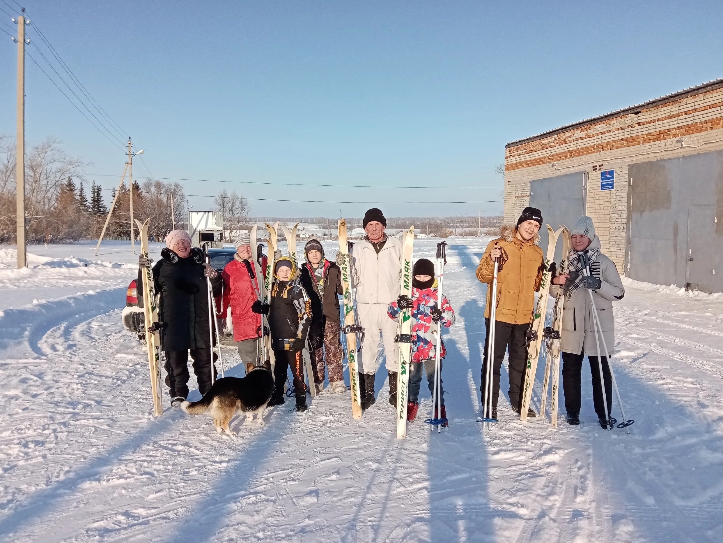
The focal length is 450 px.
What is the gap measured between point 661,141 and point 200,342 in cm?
1374

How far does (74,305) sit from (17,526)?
329 inches

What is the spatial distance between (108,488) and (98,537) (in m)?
0.57

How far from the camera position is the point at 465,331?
8653 millimetres

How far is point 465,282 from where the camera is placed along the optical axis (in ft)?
49.6

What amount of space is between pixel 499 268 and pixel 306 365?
231cm

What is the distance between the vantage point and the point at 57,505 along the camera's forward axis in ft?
9.60

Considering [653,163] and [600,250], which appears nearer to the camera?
[600,250]

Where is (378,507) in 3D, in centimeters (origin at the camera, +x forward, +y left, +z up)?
(294, -11, -155)

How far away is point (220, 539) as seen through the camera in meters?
2.62

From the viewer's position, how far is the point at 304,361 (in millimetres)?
4925

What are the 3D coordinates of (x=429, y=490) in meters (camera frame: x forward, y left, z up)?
(3.13, -0.48, -1.53)

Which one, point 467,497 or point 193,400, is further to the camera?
point 193,400

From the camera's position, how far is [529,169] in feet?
61.0

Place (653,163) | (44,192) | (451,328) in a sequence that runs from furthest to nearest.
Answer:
(44,192)
(653,163)
(451,328)

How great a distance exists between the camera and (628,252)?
45.2ft

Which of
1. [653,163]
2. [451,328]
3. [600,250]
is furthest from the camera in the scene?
[653,163]

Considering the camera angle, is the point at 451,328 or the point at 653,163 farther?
the point at 653,163

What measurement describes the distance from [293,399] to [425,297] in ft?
6.46

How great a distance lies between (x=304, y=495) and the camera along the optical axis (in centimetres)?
308

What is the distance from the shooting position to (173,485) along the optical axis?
10.5 feet

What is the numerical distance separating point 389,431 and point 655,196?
12351mm

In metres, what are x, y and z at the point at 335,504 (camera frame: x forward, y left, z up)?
(2.97, 0.17, -1.55)
